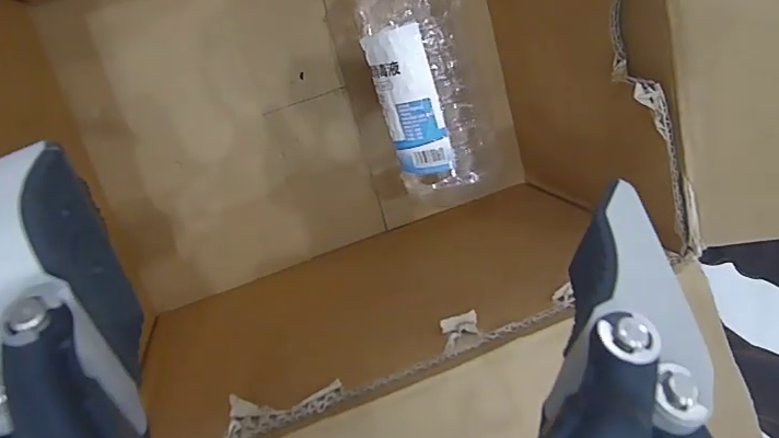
<question>Suppose the picture is drawn on a screen starting at its top row. Which shows up first, the blue-white label at (x=403, y=81) or the bottle at (x=408, y=9)?
1. the bottle 2. the blue-white label</question>
<answer>1. the bottle</answer>
<question>In pixel coordinates where y counts downward from the top row, which of the bottle at (x=408, y=9) or the blue-white label at (x=403, y=81) has the larger y value?
1. the blue-white label 2. the bottle</question>
<answer>1. the blue-white label</answer>
